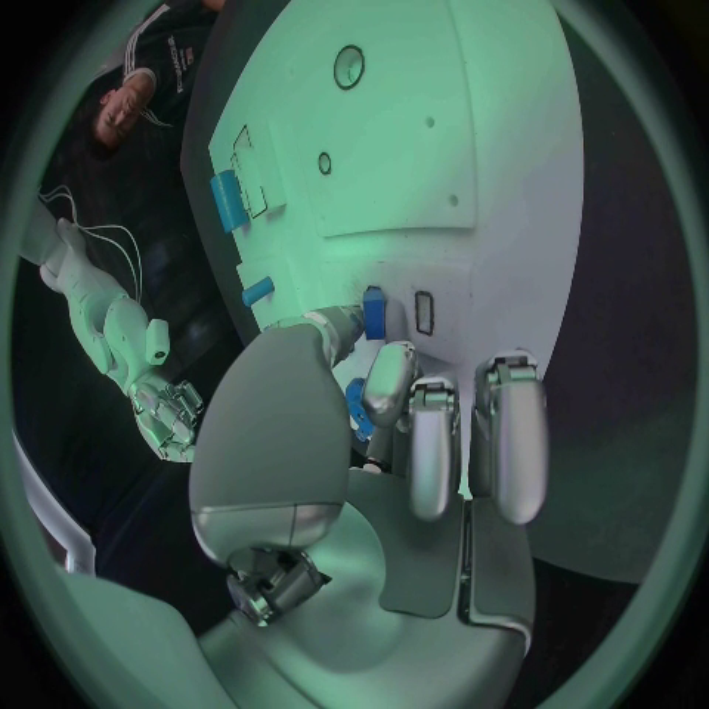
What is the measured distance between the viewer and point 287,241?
7.27 inches

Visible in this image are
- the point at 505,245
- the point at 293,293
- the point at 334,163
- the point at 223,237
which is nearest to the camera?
the point at 505,245

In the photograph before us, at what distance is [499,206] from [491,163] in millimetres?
16

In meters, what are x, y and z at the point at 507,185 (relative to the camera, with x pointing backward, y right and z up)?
(-0.061, 0.065, 0.060)

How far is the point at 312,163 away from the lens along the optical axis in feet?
0.369

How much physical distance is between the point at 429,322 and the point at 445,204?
0.194 feet

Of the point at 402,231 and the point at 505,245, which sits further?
the point at 402,231

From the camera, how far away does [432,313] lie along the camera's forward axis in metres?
0.118

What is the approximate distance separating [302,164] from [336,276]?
77 mm

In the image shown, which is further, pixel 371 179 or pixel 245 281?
pixel 245 281

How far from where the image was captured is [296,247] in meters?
0.180

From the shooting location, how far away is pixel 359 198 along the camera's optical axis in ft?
0.352

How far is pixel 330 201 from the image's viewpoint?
122 millimetres

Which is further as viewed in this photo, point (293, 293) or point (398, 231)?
point (293, 293)

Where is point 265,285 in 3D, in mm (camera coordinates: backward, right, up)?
(-224, -114, 68)

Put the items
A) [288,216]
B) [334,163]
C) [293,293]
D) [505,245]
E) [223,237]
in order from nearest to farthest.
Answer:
[505,245]
[334,163]
[288,216]
[293,293]
[223,237]

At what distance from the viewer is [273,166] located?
0.443ft

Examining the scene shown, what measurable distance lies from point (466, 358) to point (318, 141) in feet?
0.494

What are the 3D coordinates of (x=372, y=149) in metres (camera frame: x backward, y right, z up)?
(-0.086, 0.008, 0.088)

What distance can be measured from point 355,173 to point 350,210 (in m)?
0.020

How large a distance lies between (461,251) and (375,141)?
0.214ft

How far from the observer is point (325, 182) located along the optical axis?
4.54 inches

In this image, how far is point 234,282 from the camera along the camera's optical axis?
372 millimetres
